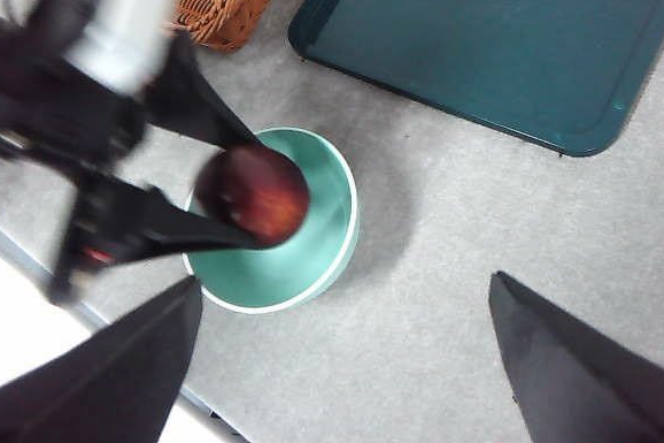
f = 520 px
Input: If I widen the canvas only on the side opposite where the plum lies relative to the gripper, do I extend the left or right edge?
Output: Right.
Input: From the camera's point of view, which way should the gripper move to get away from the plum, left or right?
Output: Right.
